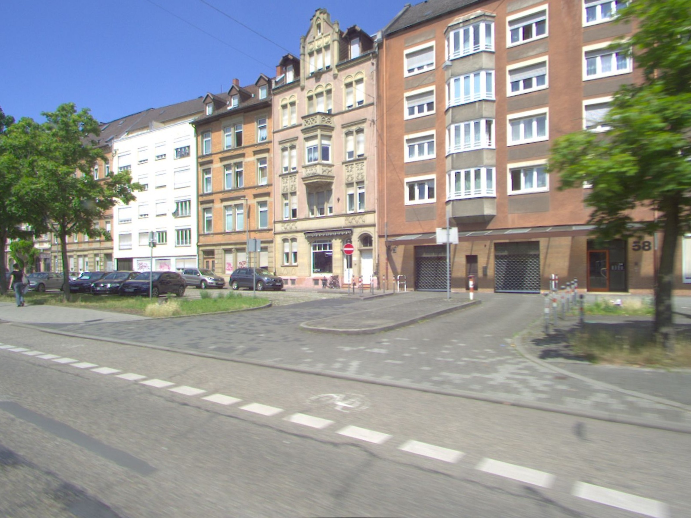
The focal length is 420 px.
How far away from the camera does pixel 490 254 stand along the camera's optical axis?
2457 centimetres

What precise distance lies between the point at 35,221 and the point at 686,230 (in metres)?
24.7

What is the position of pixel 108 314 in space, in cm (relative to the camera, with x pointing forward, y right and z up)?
(1524, -847, -189)

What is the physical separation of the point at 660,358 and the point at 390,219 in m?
22.3

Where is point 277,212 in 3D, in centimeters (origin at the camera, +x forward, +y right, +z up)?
(3482, -554, 367)

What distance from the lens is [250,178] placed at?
1436 inches

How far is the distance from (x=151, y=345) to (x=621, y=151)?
9637 mm

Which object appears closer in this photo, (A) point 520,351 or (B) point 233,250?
(A) point 520,351

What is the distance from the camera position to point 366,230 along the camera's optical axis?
2937cm

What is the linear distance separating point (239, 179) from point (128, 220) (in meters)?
16.6

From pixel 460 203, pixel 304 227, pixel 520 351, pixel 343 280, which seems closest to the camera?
pixel 520 351

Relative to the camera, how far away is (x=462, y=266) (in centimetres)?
2552

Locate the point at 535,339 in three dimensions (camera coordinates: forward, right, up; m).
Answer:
(9.12, 4.13, -1.68)

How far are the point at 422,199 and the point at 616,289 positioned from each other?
13.4 metres

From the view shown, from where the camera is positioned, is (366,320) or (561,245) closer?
(366,320)

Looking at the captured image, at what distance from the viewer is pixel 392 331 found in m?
10.9

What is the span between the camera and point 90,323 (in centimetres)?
1321

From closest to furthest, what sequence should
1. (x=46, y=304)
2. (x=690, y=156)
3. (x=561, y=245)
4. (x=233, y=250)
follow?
(x=690, y=156) < (x=46, y=304) < (x=561, y=245) < (x=233, y=250)

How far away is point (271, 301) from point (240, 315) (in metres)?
6.92

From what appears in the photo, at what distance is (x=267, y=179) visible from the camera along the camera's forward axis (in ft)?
118

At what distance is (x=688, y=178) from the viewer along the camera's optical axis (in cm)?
575

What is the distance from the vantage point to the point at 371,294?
79.9 ft

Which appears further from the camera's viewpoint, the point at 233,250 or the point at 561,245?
the point at 233,250
